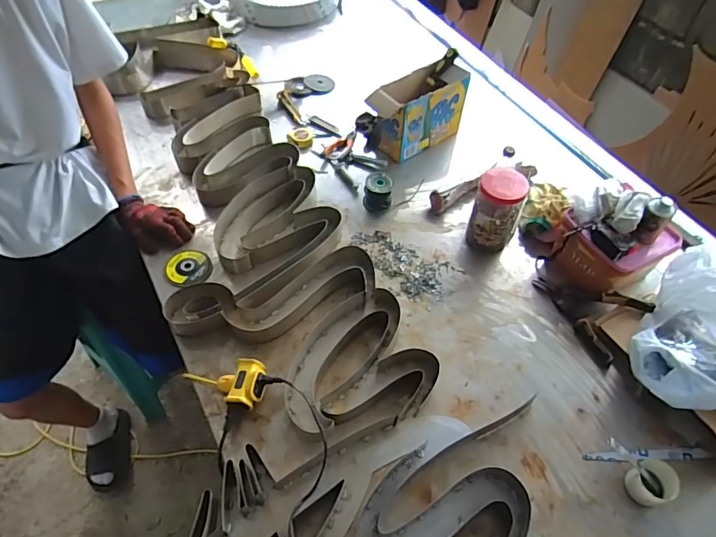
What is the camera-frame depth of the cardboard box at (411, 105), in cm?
127.8
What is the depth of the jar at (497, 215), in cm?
107.9
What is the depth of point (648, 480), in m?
0.78
